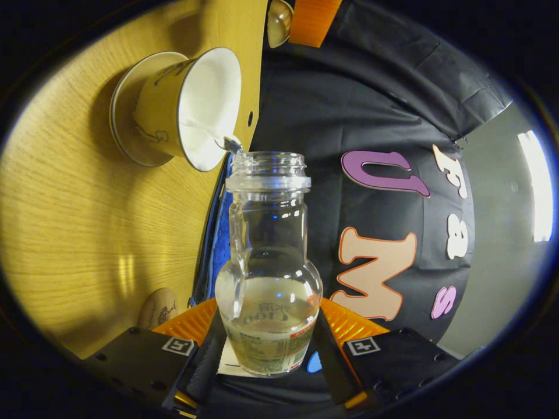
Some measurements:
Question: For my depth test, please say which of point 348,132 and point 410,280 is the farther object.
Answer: Point 348,132.

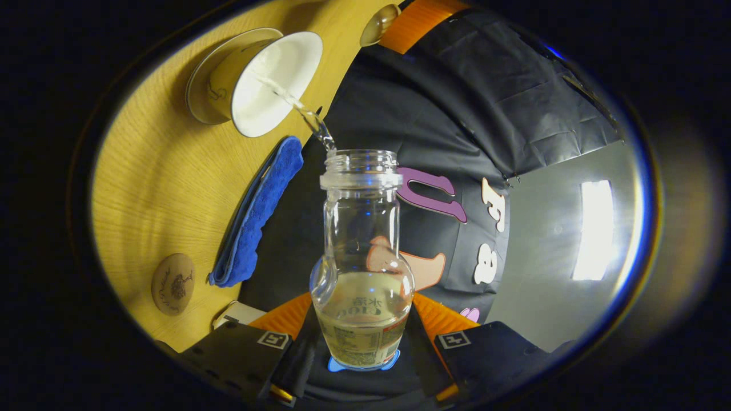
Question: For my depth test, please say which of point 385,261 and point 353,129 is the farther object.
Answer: Point 353,129.

